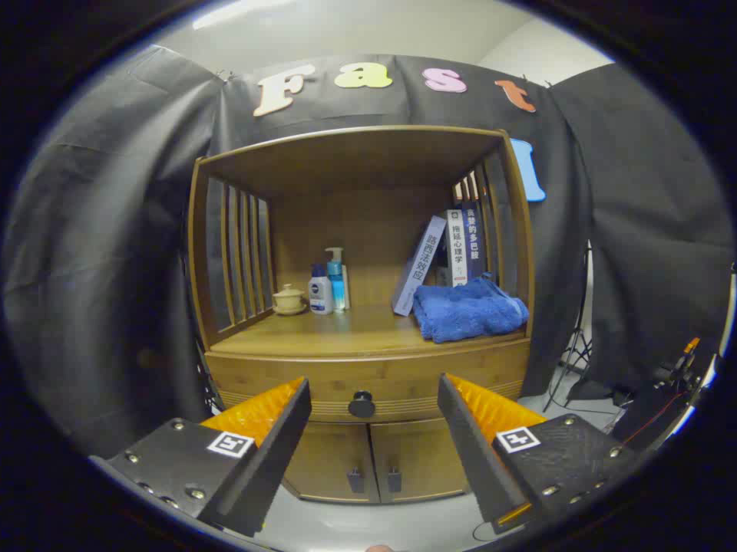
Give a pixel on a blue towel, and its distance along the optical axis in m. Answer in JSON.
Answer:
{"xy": [467, 310], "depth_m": 0.333}

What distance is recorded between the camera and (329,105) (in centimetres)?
68.7

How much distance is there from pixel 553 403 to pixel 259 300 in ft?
4.80

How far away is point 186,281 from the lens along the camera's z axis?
0.68m

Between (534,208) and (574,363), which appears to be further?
(574,363)

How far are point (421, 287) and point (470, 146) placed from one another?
1.061ft

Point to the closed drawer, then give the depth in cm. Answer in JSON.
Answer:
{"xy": [311, 371], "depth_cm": 33.0}

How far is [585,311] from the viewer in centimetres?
84.9

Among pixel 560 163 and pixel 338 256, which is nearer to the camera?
pixel 338 256

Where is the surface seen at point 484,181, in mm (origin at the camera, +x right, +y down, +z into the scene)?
(229, -220, 431)

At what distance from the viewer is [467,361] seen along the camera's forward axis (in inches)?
12.64

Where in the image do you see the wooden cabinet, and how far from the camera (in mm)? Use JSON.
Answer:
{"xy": [363, 321], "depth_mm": 503}

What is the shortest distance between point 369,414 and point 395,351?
0.369ft

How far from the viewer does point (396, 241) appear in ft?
2.21

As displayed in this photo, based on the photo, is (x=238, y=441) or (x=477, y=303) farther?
(x=477, y=303)

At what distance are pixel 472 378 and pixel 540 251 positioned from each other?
67.2cm

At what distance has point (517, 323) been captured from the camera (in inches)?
12.39

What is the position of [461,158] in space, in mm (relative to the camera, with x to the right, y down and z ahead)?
(185, -275, 430)

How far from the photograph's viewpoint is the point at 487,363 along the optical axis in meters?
0.32

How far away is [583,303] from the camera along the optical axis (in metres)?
0.82
